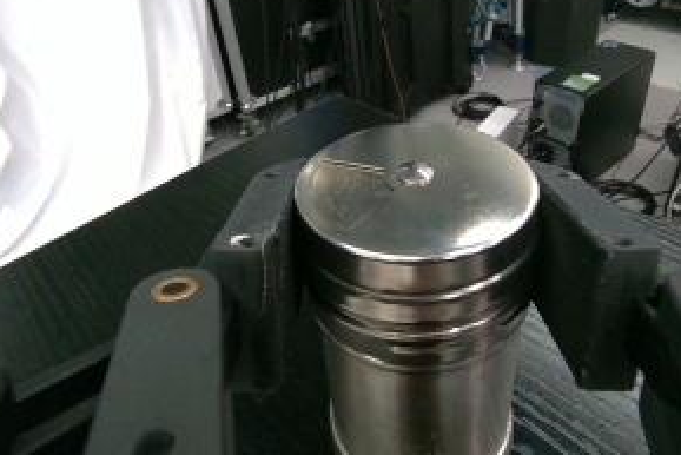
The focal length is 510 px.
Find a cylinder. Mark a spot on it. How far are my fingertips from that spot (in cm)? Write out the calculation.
Where the fingertips would meet: pixel (405, 200), depth ≈ 11.2 cm
Cylinder: pixel (418, 189), depth ≈ 8.2 cm
Ahead = object depth - fingertip depth = 8.2 - 11.2 = -3.0 cm
Right of the fingertips ≈ 0.0 cm
Down from the fingertips ≈ -0.3 cm
Distance = sqrt(ahead^2 + right^2 + down^2) = sqrt((-3.0)^2 + 0.0^2 + (-0.3)^2) = 3.0 cm
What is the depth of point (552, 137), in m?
1.514
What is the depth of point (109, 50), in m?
1.507
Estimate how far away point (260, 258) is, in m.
0.070
